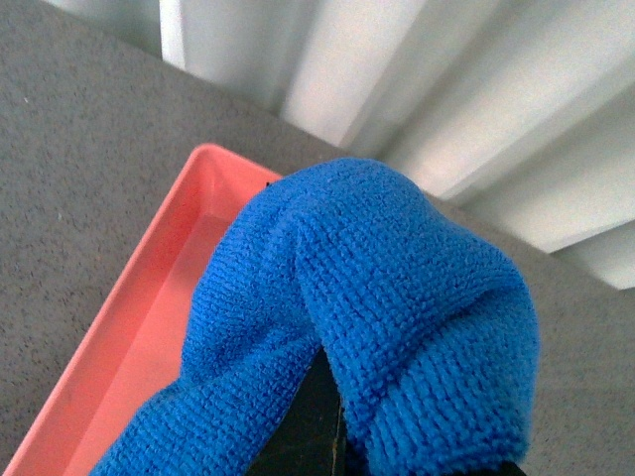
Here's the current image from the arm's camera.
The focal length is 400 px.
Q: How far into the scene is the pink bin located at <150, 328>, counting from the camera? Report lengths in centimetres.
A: Its depth is about 33.4 cm.
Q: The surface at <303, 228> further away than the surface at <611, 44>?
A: No.
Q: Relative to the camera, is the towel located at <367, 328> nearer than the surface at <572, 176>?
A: Yes.
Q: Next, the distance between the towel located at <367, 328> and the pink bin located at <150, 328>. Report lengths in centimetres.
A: Roughly 31.1 cm in a straight line.
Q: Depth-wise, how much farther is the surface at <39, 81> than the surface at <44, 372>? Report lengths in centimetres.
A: Approximately 8.2 cm.
